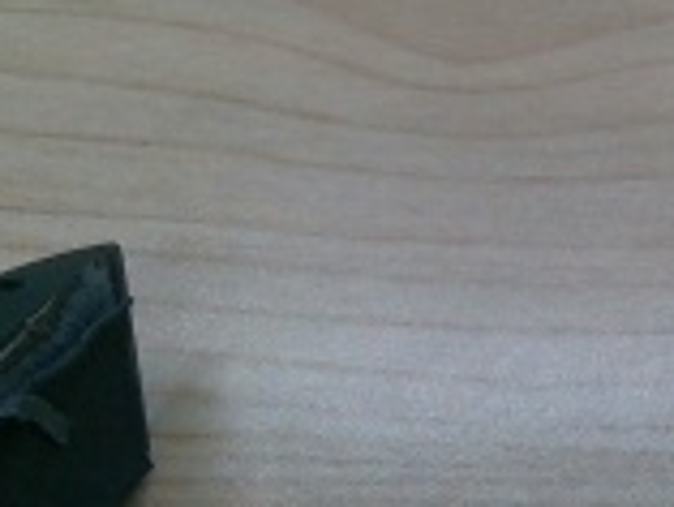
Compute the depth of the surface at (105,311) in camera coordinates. 82 millimeters
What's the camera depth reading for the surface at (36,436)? 74 millimeters
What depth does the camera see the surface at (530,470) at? 93 millimeters
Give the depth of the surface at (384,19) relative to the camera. 121 millimeters
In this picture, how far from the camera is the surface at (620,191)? 105 millimeters
